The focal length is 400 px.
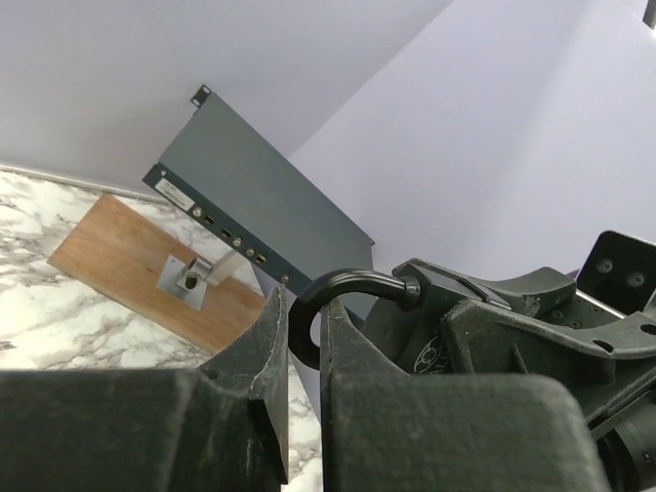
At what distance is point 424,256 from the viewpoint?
2.829 feet

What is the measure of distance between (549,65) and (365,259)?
51.5 cm

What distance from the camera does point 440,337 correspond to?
14.1 centimetres

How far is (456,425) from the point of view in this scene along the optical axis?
31mm

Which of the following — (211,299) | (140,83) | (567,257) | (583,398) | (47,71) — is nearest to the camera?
(583,398)

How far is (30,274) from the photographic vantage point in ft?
2.01

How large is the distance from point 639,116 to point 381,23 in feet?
1.66

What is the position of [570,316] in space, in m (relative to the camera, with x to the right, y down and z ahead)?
(0.119, 0.032, 0.197)

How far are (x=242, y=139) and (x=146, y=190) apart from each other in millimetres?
339

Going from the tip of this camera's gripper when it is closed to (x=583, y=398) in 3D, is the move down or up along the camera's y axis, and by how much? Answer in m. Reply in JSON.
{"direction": "down", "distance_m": 0.040}

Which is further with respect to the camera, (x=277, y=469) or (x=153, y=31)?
(x=153, y=31)

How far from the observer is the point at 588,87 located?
725 mm

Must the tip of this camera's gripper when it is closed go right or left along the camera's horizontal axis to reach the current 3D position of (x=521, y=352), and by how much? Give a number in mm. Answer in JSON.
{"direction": "right", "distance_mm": 78}

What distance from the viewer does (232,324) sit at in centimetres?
86.5

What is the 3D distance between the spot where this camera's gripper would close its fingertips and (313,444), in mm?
94

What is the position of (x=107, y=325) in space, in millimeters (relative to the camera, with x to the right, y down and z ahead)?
(-371, 123, 660)

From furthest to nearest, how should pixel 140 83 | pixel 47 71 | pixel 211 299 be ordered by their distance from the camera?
pixel 211 299
pixel 140 83
pixel 47 71

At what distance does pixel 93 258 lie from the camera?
0.70 meters

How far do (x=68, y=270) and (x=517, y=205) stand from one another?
81.1 centimetres

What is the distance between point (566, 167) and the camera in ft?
2.41

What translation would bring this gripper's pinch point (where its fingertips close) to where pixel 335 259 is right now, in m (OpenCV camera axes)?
(0.015, -0.003, 0.567)

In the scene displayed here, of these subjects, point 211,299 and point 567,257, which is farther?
point 211,299

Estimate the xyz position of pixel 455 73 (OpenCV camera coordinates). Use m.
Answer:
(0.267, -0.381, 0.854)

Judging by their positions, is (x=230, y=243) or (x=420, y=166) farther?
(x=420, y=166)

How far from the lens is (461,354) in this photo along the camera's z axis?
13.8 cm

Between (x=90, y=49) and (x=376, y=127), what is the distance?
582 millimetres

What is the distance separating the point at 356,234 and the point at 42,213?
1.906ft
